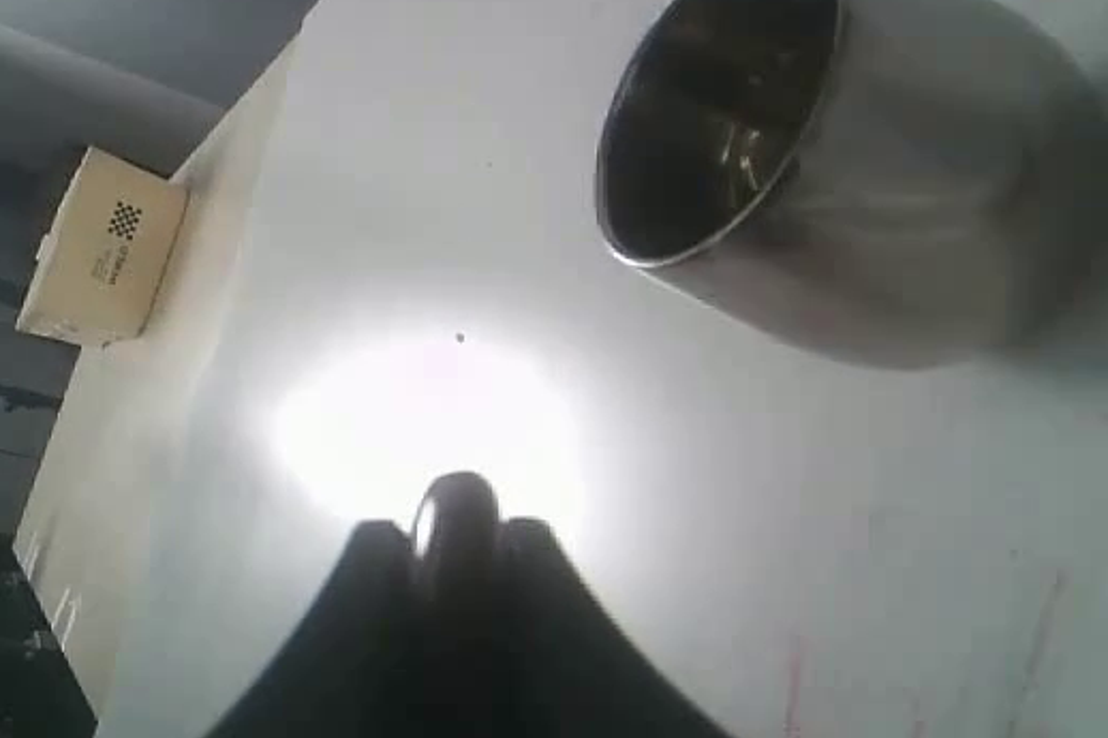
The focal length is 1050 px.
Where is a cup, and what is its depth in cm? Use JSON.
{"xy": [852, 146], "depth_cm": 17.7}
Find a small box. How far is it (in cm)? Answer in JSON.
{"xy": [108, 253], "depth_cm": 148.4}
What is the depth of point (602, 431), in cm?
34.0
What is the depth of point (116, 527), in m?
1.08
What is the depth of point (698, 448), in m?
0.29
